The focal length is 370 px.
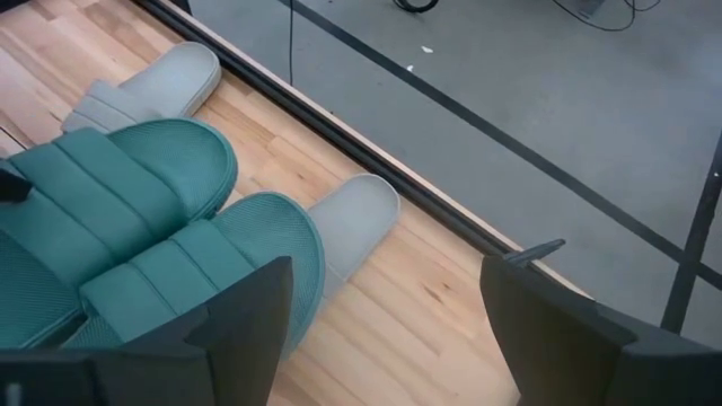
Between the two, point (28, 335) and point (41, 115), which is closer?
point (28, 335)

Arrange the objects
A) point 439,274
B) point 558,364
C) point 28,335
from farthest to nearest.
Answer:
point 439,274 > point 28,335 > point 558,364

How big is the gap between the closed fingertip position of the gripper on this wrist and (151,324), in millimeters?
144

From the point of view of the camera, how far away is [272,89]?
1.693 ft

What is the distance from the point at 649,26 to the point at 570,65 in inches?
29.42

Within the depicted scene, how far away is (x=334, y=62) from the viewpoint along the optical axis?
1.71 meters

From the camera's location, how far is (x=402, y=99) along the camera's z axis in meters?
1.67

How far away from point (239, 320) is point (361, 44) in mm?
1903

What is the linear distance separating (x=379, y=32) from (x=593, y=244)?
1.39 metres

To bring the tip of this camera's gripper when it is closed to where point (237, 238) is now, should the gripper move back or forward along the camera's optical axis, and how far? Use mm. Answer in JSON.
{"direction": "forward", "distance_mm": 126}

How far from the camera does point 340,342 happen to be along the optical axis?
1.271 ft

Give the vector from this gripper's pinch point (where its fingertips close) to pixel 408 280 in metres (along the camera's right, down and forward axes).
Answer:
(0.048, 0.069, 0.318)

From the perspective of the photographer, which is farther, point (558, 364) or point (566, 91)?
point (566, 91)

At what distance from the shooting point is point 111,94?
0.41m

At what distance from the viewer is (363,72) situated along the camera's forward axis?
171.3 centimetres

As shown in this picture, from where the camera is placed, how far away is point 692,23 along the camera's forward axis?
226.0 cm

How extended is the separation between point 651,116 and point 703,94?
1.443 feet

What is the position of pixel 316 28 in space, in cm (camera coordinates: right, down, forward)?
(-21.1, -87.2, 179.9)

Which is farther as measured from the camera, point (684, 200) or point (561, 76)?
point (561, 76)

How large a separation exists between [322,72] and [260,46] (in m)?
0.32

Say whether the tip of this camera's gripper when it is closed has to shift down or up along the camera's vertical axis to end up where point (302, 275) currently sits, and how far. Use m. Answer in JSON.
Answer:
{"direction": "down", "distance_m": 0.027}

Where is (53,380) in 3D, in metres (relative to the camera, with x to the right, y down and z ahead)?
(-0.029, 0.017, 0.035)

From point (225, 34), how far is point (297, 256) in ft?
5.84

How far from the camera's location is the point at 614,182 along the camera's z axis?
5.386ft

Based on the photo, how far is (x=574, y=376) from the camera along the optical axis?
0.227ft

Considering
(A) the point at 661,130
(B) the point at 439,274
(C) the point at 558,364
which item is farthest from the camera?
(A) the point at 661,130

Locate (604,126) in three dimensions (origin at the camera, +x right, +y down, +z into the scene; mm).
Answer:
(1208, -387, 1786)
